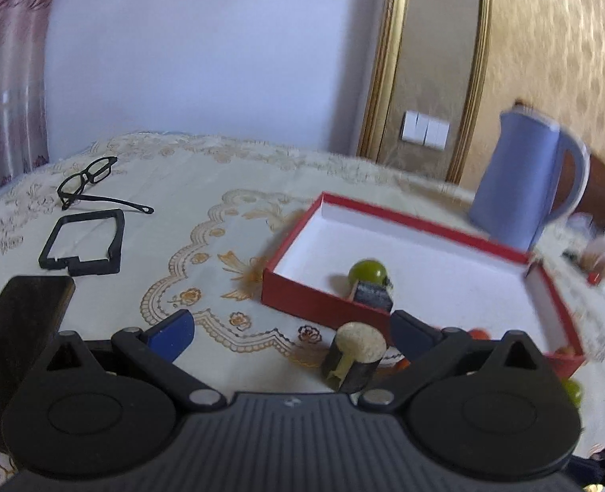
Please tell me whether point [340, 217] or point [221, 100] is farther from the camera.
Answer: Point [221, 100].
How far away does point [425, 309] sit from the point where this was shot in mm? No need to be exact.
Answer: I'd estimate 252 mm.
Depth check: which is nearer the camera, point [488, 178] or point [160, 46]?
Answer: It looks like point [488, 178] is nearer.
